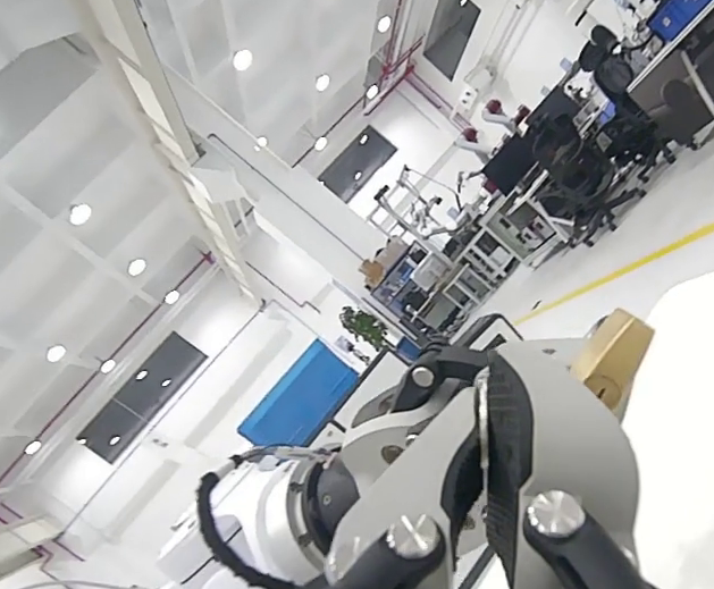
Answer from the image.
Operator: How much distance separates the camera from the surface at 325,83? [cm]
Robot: 694.3 centimetres.
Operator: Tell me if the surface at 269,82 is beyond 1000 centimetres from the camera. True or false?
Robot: False
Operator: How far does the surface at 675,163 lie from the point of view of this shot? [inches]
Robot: Around 150.6 inches.
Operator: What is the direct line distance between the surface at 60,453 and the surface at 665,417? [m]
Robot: Around 7.213 metres.
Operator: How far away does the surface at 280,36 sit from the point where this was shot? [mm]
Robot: About 5700 millimetres.
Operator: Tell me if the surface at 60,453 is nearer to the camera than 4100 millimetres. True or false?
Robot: False
